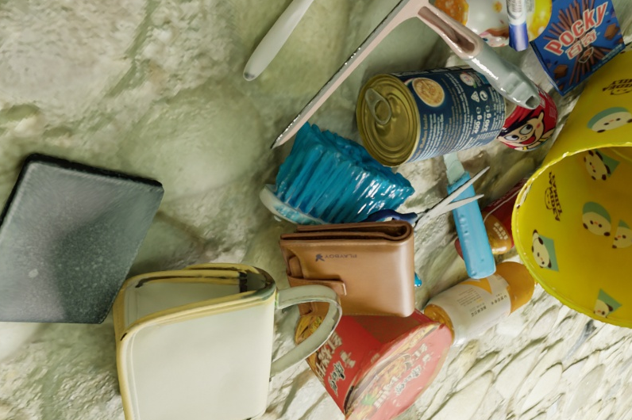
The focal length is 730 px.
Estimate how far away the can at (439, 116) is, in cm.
62.2
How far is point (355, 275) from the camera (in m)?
0.601
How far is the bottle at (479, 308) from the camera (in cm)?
93.4
